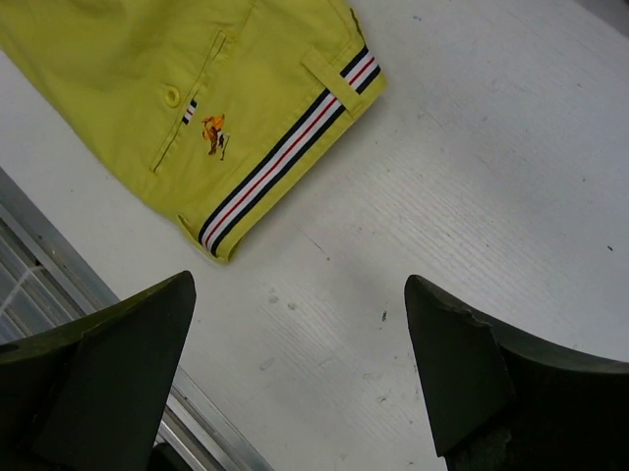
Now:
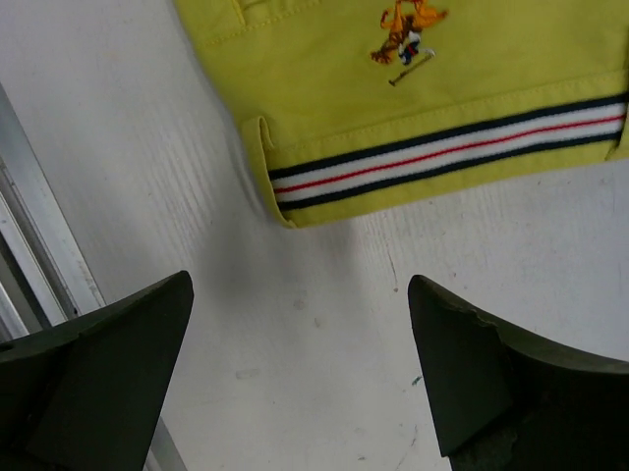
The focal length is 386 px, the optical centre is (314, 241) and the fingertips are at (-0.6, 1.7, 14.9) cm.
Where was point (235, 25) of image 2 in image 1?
[153, 180]
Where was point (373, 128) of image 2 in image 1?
[226, 183]
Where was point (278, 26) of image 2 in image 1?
[169, 169]
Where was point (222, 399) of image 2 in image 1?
[260, 390]
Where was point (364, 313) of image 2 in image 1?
[316, 285]
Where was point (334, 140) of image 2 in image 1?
[212, 202]
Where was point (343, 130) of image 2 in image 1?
[213, 195]
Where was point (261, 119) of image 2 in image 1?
[179, 215]
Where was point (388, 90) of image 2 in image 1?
[222, 163]
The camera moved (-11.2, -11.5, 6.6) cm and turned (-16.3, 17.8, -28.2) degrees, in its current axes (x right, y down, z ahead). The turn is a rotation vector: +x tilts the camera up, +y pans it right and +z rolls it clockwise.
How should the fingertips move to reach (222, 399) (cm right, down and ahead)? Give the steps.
Match in image 1: (260, 390)
Lens distortion: small
Corrected for the turn = (260, 390) rotated by (16.3, -17.8, 28.2) degrees = (95, 212)
Disparity in y = 212 - 399 = -187 px
Pixels from centre = 212 - 241 = -29 px
Depth = (focal length * move down - pixels from centre * move ahead) / disparity = (386 * (-11.5) - (-29) * 6.6) / (-187) = (-4439 - (-191.4)) / (-187) = -4247.6 / (-187) = 22.7 cm
Right of the camera = (x - centre x) * depth / focal length = (222 - 314) * 22.7 / 386 = -5.4 cm
Down from the camera = (y - centre y) * depth / focal length = (399 - 241) * 22.7 / 386 = 9.3 cm
From the fingertips = (right, down, depth) - fingertips = (-5.4, 9.3, 22.7) - (-0.6, 1.7, 14.9) = (-4.8, 7.6, 7.8) cm
Is that point where the fingertips would close? no
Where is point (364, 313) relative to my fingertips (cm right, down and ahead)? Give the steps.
Match in image 1: (316, 285)
Lens distortion: small
Corrected for the turn = (316, 285) rotated by (16.3, -17.8, 28.2) degrees = (201, 142)
Disparity in y = 142 - 313 = -171 px
Pixels from centre = 142 - 241 = -99 px
Depth = (focal length * move down - pixels from centre * move ahead) / disparity = (386 * (-11.5) - (-99) * 6.6) / (-171) = (-4439 - (-653.4)) / (-171) = -3785.6 / (-171) = 22.1 cm
Right of the camera = (x - centre x) * depth / focal length = (364 - 314) * 22.1 / 386 = 2.9 cm
Down from the camera = (y - centre y) * depth / focal length = (313 - 241) * 22.1 / 386 = 4.1 cm
From the fingertips = (right, down, depth) - fingertips = (2.9, 4.1, 22.1) - (-0.6, 1.7, 14.9) = (3.5, 2.4, 7.2) cm
Is that point where the fingertips would close? no
